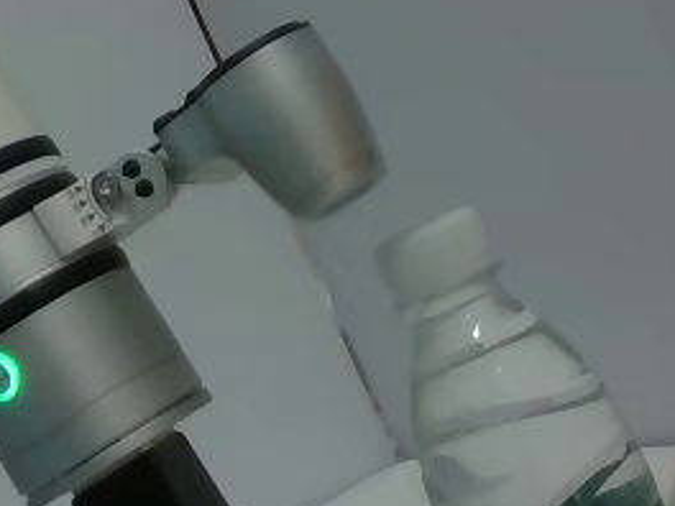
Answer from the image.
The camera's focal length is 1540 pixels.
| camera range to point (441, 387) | 427 millimeters |
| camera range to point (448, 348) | 425 millimeters |
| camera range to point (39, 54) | 904 millimeters |
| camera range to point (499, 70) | 761 millimeters |
